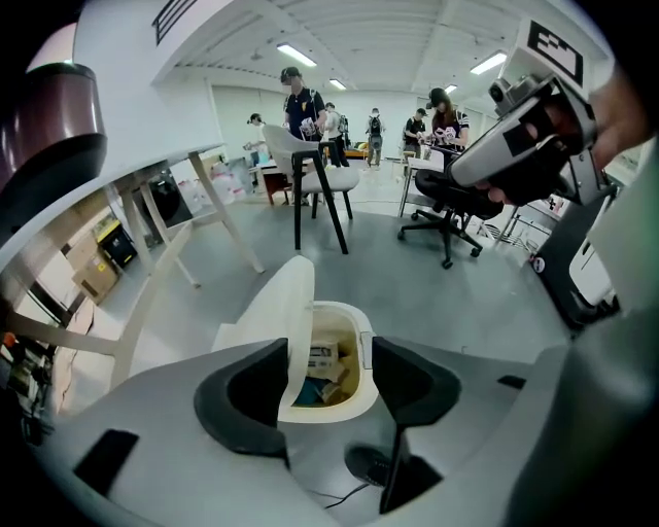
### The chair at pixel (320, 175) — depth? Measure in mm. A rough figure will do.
707 millimetres.

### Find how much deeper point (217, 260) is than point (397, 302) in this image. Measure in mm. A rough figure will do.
350 millimetres.

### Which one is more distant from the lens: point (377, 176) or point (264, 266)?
Point (377, 176).

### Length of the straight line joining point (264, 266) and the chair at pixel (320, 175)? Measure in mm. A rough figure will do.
718 millimetres.

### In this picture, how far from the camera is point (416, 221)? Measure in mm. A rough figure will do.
1359 millimetres.

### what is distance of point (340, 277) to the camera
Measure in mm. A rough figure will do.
944 millimetres.

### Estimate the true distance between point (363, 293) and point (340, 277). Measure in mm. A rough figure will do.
181 millimetres.

